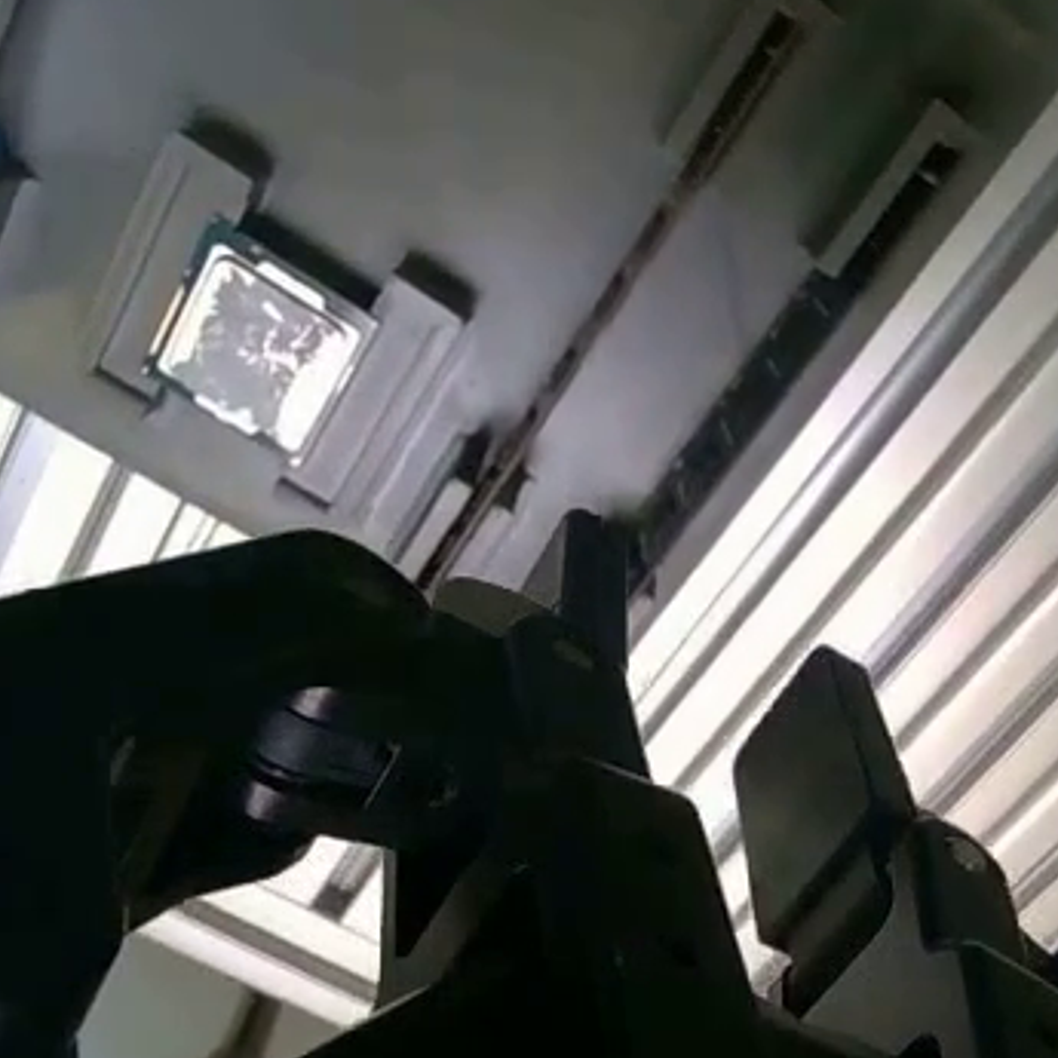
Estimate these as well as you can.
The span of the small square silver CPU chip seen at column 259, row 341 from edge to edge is 0.036 meters.
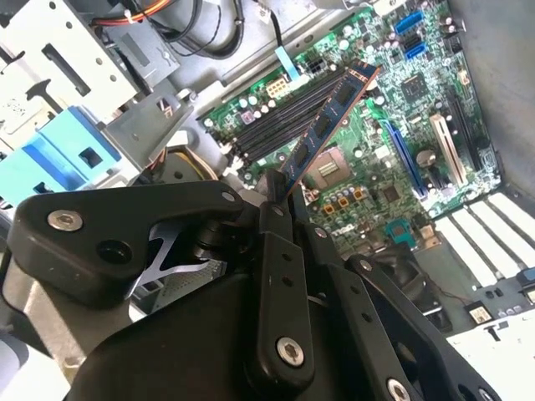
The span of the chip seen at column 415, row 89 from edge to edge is 0.021 meters.
